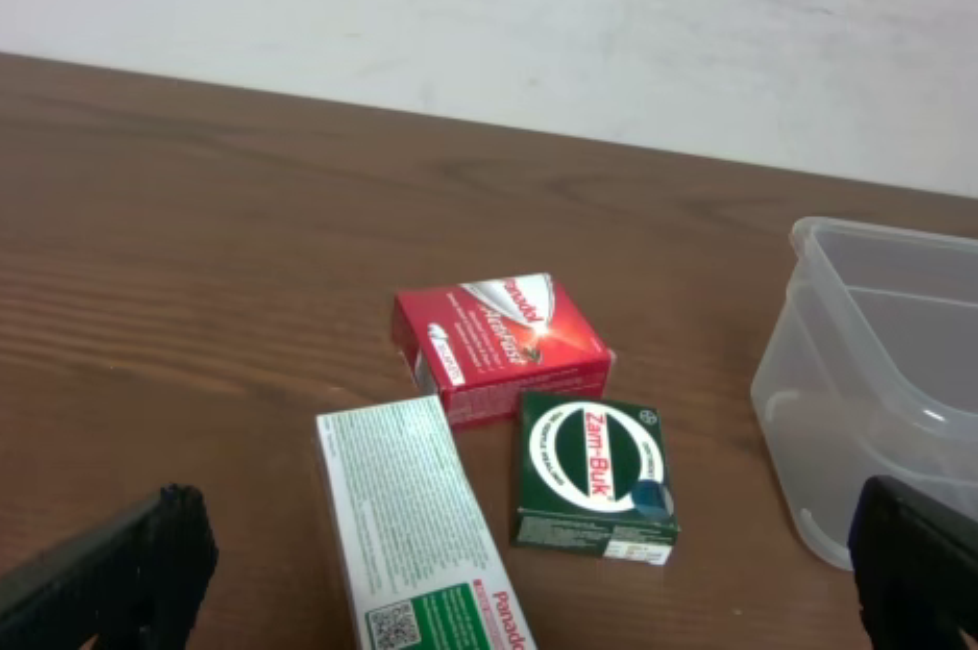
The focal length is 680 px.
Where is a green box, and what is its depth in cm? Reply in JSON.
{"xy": [597, 496], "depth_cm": 26.4}
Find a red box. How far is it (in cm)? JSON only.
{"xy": [495, 338], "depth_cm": 32.9}
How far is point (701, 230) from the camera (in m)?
0.509
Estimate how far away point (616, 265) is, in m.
0.450
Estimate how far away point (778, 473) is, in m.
0.318
